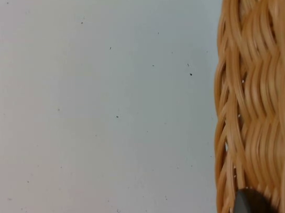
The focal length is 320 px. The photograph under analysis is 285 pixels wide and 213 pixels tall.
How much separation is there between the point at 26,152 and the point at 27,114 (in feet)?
0.101

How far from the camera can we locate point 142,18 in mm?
325

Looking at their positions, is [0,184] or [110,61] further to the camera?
[110,61]

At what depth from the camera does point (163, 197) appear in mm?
291

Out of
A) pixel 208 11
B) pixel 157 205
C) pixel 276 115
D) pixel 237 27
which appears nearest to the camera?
pixel 276 115

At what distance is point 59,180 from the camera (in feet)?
0.848

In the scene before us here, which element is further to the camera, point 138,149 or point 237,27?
point 138,149

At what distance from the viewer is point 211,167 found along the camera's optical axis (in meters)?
0.320

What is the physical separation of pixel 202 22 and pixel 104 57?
0.411ft

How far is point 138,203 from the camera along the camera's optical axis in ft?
0.920

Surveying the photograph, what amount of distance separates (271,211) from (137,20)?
0.858 feet

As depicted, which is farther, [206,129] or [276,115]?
[206,129]

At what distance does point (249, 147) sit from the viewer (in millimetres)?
104

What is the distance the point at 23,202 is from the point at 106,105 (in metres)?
0.103

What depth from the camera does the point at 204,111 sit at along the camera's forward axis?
0.332 metres

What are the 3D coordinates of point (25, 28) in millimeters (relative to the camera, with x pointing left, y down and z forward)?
(97, -64, 276)

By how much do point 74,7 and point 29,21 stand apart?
4.3cm

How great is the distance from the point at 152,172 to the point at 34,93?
123 millimetres

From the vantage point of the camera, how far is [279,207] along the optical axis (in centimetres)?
9.3

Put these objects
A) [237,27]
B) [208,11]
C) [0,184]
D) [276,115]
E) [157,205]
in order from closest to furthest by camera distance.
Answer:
[276,115] → [237,27] → [0,184] → [157,205] → [208,11]

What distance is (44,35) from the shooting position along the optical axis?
28.1 centimetres

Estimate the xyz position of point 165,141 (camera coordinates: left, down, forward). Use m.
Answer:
(-0.022, 0.034, 0.305)

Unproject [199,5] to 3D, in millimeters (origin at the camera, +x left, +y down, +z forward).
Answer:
(-63, -111, 360)
